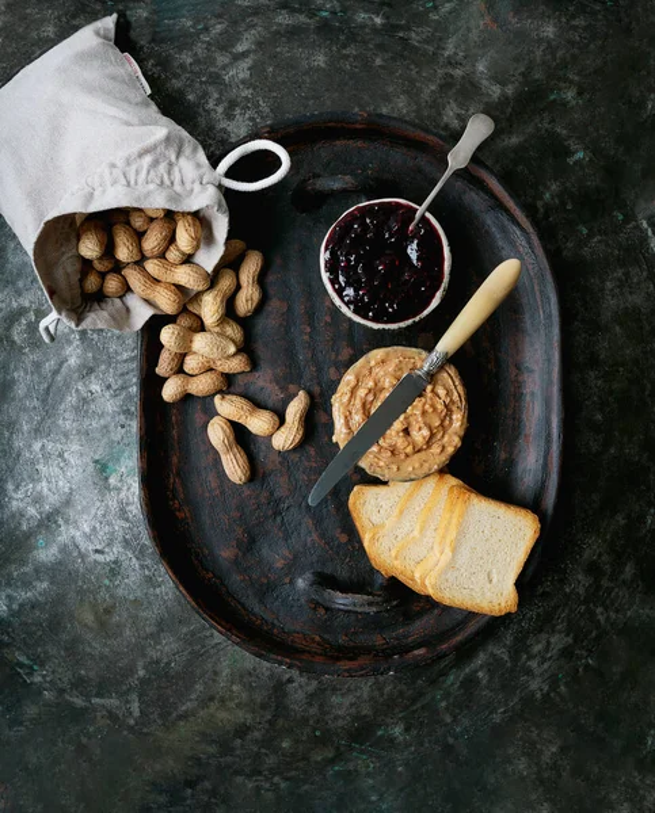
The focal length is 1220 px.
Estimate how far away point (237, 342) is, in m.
0.773
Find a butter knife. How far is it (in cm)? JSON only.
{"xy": [421, 377], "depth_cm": 72.7}
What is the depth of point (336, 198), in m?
0.781
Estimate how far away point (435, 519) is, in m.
0.750
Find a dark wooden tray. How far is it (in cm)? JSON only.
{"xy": [311, 347], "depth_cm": 78.4}
